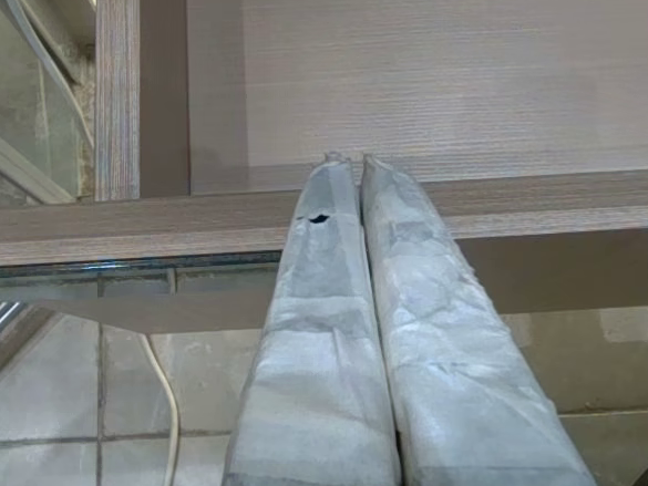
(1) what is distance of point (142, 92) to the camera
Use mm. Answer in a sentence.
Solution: The distance from the camera to point (142, 92) is 269 mm.
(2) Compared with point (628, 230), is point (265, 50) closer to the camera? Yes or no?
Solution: No
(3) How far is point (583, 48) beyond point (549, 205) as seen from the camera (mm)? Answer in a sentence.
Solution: Point (583, 48) is farther from the camera than point (549, 205) by 197 mm.
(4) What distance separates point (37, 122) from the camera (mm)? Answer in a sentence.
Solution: Measured from the camera, point (37, 122) is 492 mm away.
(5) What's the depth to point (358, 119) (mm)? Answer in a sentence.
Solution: The camera sees point (358, 119) at a depth of 385 mm.
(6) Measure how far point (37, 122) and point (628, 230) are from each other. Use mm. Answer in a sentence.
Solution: From point (37, 122) to point (628, 230) it is 413 mm.
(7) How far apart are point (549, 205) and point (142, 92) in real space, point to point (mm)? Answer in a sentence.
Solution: The straight-line distance between point (549, 205) and point (142, 92) is 155 mm.
